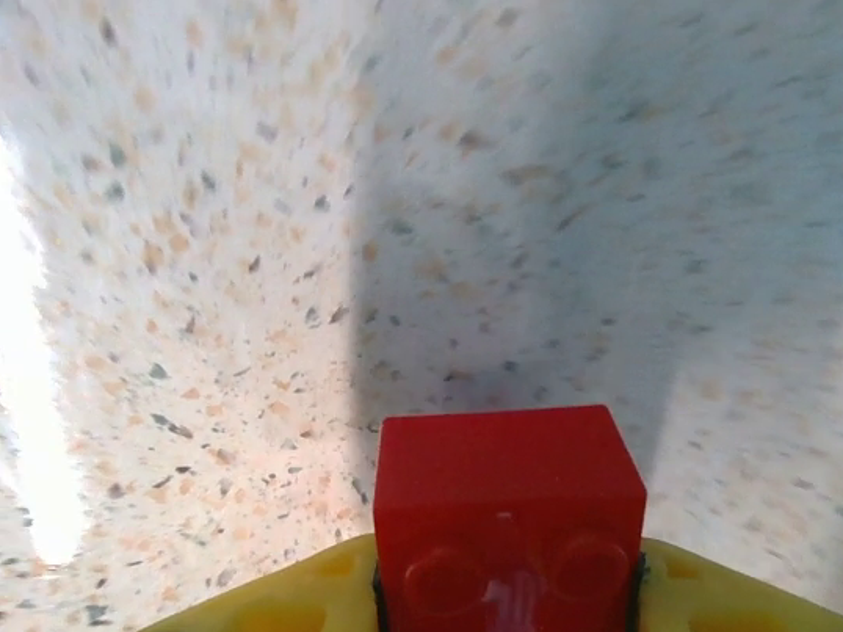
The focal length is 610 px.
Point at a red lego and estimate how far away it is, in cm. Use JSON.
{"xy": [508, 512], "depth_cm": 6.9}
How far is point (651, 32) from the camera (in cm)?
9.4
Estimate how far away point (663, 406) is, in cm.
12.5
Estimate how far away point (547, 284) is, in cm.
10.8
